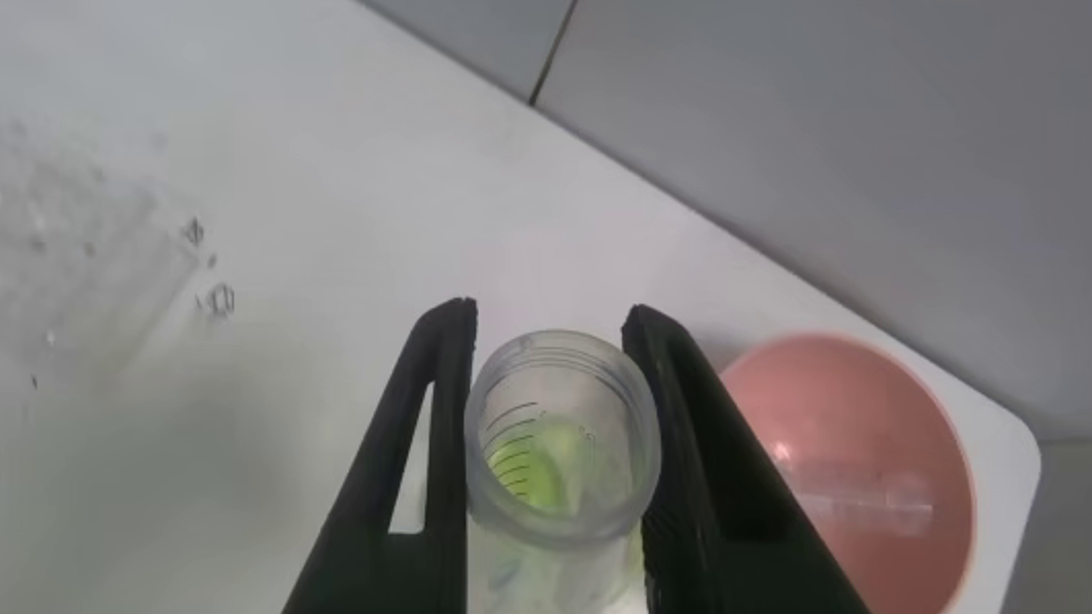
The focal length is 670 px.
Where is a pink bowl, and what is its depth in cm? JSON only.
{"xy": [846, 417], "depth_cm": 35.2}
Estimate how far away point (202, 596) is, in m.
0.31
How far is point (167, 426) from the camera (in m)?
0.32
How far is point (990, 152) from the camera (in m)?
0.27
